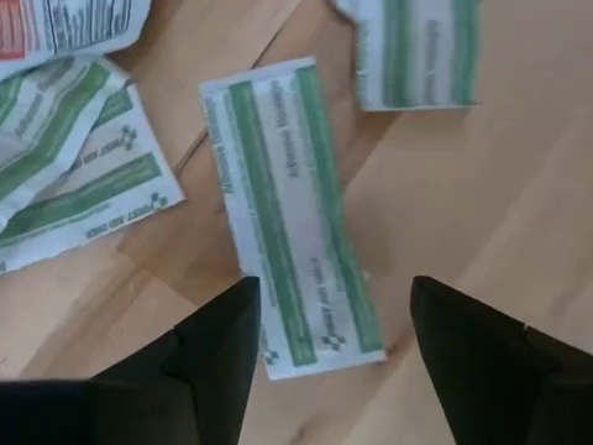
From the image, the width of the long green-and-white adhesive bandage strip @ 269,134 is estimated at 3 centimeters.
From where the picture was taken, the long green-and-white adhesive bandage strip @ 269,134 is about 12 centimeters away.
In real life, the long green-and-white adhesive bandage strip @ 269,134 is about 9 centimeters long.
